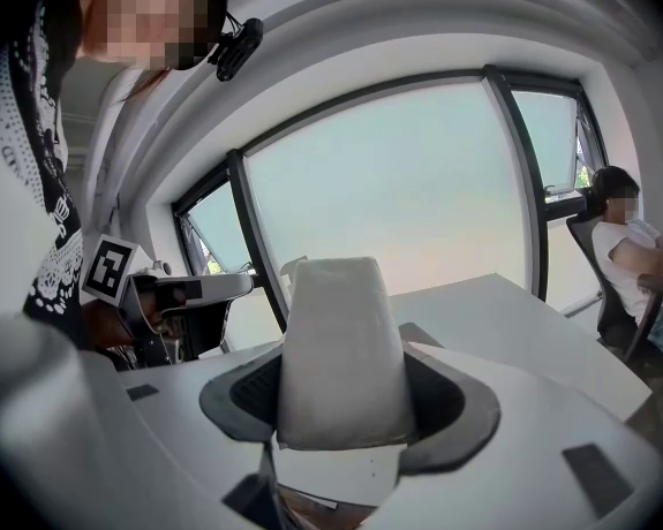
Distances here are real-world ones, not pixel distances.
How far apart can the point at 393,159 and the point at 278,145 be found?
70.1 cm

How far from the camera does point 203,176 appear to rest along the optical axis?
44.04 inches

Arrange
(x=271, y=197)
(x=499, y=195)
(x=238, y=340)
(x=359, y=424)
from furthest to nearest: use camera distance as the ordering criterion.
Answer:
(x=238, y=340)
(x=271, y=197)
(x=499, y=195)
(x=359, y=424)

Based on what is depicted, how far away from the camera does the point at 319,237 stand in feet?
3.321

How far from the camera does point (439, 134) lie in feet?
2.188

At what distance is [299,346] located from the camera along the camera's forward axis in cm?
9.2

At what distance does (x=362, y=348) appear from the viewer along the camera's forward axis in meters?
0.087

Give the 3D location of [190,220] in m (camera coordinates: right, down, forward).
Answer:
(-1.324, -0.405, 1.394)

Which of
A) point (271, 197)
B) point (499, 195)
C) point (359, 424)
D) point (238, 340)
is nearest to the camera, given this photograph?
point (359, 424)

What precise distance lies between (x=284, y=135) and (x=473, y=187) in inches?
43.76

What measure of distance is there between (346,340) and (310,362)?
0.073ft

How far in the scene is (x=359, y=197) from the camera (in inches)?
34.82

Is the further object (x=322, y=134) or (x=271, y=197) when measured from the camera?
(x=271, y=197)

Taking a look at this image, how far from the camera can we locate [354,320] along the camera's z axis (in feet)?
0.317

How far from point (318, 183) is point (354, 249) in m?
0.425

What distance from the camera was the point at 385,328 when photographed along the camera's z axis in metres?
0.093

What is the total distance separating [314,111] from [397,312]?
107.8 cm

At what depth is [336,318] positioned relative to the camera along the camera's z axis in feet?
0.324

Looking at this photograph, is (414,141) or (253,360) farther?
(414,141)

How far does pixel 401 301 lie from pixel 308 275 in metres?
0.530

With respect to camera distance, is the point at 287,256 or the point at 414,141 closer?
the point at 414,141

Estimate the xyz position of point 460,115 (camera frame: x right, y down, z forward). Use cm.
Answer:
(66.0, -79.0, 59.7)

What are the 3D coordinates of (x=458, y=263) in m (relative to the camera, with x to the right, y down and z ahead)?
(0.682, -0.007, 0.804)
